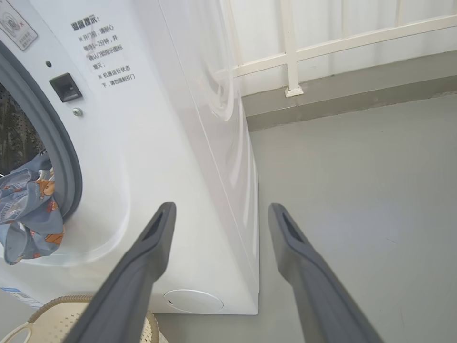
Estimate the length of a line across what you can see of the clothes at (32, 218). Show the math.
Real size ≈ 11.2 cm
Edges: (7, 175), (53, 252)
Size in the image = √((53 - 7)² + (252 - 175)²) = 90 px
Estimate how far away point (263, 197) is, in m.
0.580
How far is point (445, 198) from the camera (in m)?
0.434
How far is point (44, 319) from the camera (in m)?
0.389
